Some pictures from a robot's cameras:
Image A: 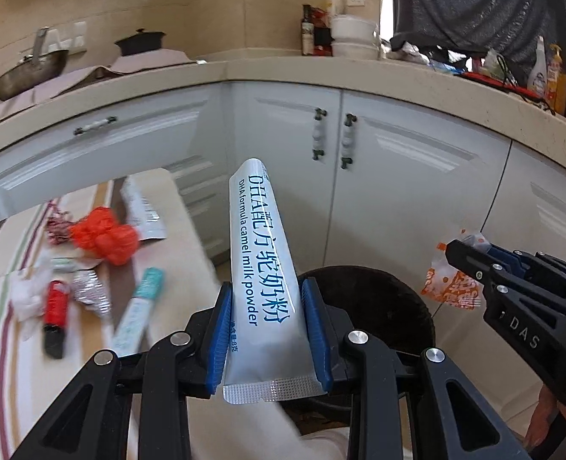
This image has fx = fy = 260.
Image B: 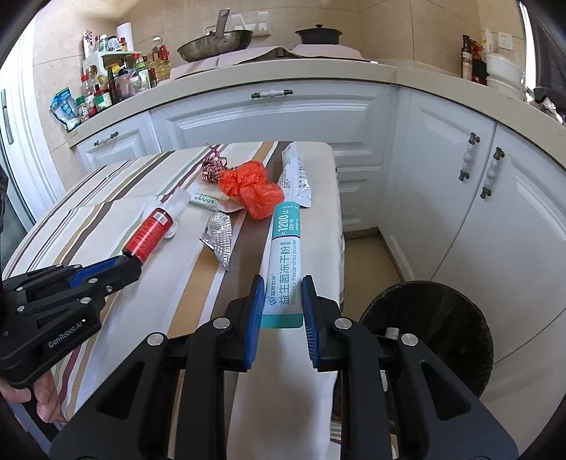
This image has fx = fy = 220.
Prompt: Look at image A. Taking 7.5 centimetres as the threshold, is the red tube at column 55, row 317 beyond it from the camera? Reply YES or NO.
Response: YES

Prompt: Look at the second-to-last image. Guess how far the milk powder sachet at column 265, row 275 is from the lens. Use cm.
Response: approximately 11.4 centimetres

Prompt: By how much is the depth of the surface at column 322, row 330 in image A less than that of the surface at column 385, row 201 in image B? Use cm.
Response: 74.6 centimetres

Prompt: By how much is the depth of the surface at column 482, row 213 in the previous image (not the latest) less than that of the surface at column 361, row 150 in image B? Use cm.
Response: 34.4 centimetres

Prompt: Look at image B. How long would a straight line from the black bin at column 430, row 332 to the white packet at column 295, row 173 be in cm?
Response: approximately 40.2 centimetres

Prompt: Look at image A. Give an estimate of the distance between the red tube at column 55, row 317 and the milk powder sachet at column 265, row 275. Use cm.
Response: approximately 17.6 centimetres

